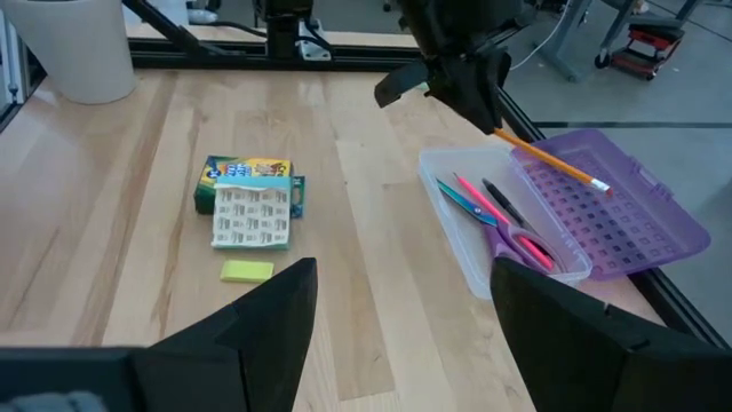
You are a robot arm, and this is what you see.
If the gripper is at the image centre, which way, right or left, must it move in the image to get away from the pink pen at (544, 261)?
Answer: left
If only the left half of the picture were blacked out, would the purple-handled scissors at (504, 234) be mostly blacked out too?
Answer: no
